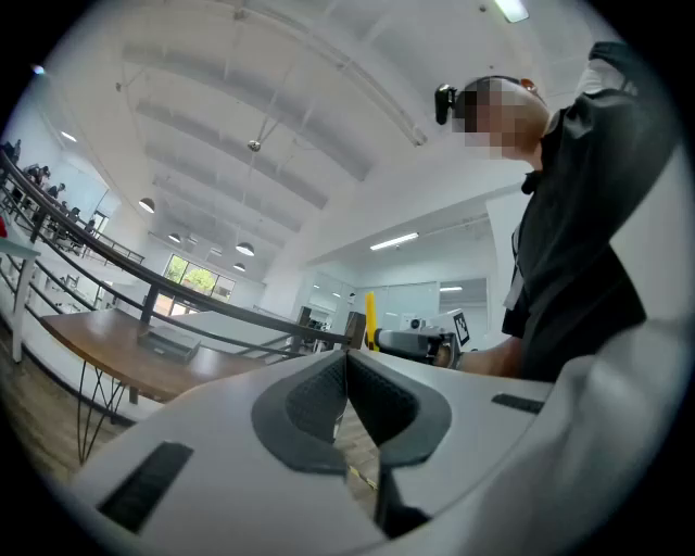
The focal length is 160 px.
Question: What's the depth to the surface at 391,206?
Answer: ~1.83 m

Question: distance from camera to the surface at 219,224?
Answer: ~5.46 m

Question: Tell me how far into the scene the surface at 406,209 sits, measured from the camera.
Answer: ~1.61 m

